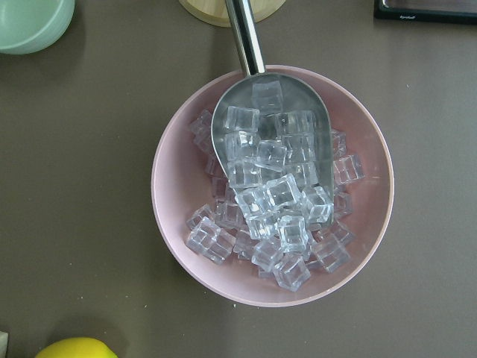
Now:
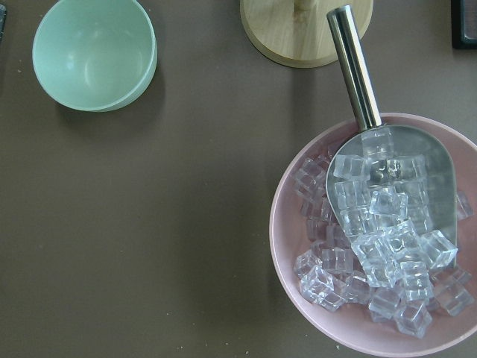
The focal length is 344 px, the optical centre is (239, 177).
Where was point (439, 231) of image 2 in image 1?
[321, 187]
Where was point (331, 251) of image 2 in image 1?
[223, 205]
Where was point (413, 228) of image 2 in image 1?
[293, 181]
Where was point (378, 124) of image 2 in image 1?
[261, 72]
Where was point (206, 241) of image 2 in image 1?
[115, 194]
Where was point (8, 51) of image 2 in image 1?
out of view
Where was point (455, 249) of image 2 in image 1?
[333, 205]
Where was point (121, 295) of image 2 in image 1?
[26, 243]
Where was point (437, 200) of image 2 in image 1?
[321, 156]
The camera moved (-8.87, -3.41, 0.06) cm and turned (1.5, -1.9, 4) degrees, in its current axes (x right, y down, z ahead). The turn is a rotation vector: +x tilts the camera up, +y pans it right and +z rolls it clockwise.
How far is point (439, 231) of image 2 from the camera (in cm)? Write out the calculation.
In image 1: (321, 187)
Lens distortion: small
Without the rotation = (321, 187) rotated by (-1.5, 1.9, -4) degrees = (334, 190)
Shift in x = 334 - 439 = -105 px
Pixels from centre = 334 - 239 = 95 px
Depth = (focal length * move right - pixels from centre * move ahead) / shift = (344 * (-8.87) - 95 * 0.06) / (-105) = (-3051.28 - 5.7) / (-105) = -3056.98 / (-105) = 29.1 cm
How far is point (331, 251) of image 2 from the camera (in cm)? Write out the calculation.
In image 1: (223, 205)
Lens distortion: small
Without the rotation = (223, 205) rotated by (-1.5, 1.9, -4) degrees = (237, 215)
Shift in x = 237 - 331 = -94 px
Pixels from centre = 237 - 239 = -2 px
Depth = (focal length * move right - pixels from centre * move ahead) / shift = (344 * (-8.87) - (-2) * 0.06) / (-94) = (-3051.28 - (-0.12)) / (-94) = -3051.16 / (-94) = 32.5 cm
